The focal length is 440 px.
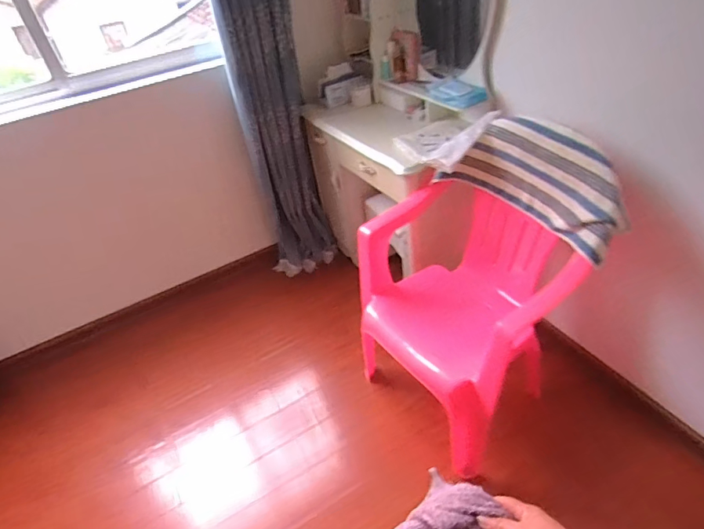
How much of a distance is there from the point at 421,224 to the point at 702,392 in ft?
3.500

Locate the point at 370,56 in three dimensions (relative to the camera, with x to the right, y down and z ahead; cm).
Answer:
(6.8, -76.7, 163.5)

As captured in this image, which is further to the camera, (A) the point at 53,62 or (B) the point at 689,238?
(A) the point at 53,62

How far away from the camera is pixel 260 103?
1640 millimetres

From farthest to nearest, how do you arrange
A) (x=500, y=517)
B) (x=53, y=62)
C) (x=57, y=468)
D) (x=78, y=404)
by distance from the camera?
(x=78, y=404)
(x=57, y=468)
(x=53, y=62)
(x=500, y=517)

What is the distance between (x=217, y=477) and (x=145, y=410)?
1.507ft

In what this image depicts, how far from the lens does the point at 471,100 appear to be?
136.3cm

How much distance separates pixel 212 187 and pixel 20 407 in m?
1.164

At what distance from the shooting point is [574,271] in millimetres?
1120

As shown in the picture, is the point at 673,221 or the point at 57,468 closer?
the point at 673,221

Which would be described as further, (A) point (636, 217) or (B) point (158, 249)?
(B) point (158, 249)

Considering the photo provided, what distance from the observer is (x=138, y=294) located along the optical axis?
6.649 feet

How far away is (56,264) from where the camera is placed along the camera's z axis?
5.928 feet

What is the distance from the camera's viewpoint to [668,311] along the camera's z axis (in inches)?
55.26

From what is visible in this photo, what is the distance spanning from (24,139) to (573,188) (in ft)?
6.113

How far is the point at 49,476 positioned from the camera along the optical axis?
1.604 m

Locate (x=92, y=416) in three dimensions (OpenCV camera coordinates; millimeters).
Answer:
(-1048, 612, 1784)

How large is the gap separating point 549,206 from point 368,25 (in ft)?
3.119

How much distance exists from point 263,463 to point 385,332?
68.1 cm

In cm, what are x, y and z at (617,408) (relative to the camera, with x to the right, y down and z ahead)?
(104.2, 56.5, 173.8)

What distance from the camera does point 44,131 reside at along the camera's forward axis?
165.1 centimetres

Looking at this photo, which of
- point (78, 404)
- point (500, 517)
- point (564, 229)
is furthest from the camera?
point (78, 404)

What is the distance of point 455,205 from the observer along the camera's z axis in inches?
56.06
